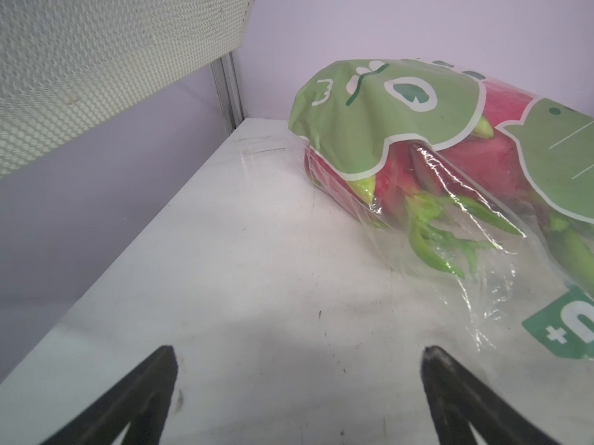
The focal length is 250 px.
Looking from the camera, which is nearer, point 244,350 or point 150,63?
point 150,63

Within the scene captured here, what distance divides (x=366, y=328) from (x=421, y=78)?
201mm

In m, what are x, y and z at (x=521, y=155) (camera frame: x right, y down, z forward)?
(0.165, -0.046, 0.179)

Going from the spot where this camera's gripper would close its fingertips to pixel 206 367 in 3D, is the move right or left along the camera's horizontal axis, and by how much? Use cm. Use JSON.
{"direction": "left", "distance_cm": 6.5}

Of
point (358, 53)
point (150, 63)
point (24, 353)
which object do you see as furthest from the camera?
point (358, 53)

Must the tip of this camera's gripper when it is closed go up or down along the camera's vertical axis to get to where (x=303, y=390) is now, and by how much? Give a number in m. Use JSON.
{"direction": "down", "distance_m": 0.052}

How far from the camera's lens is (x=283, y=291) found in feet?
0.69

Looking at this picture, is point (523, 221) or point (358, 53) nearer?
point (523, 221)

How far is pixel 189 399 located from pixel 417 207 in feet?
0.66

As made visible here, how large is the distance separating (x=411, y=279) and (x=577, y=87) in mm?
350

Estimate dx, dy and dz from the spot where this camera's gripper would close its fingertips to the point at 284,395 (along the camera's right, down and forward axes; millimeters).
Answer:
(-10, 54, 65)

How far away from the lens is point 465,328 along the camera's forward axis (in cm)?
17.8

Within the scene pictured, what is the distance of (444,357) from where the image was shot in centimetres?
8.6

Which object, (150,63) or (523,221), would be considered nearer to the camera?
(150,63)

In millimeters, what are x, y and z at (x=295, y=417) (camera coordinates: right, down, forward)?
(-1, 111, 153)

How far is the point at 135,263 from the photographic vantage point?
0.821 feet

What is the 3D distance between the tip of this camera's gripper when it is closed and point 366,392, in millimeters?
90

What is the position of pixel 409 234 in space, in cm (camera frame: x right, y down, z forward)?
(8.0, 0.8, 17.5)

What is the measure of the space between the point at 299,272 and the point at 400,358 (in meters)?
0.10

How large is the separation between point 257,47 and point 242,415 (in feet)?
1.48

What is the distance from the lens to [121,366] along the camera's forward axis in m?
0.18

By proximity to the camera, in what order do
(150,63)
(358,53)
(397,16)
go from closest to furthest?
(150,63), (397,16), (358,53)

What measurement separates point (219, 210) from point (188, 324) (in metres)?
0.13

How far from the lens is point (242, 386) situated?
0.17m

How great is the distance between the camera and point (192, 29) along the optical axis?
16.3 cm

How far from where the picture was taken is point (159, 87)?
162 mm

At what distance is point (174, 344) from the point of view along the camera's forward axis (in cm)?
19.0
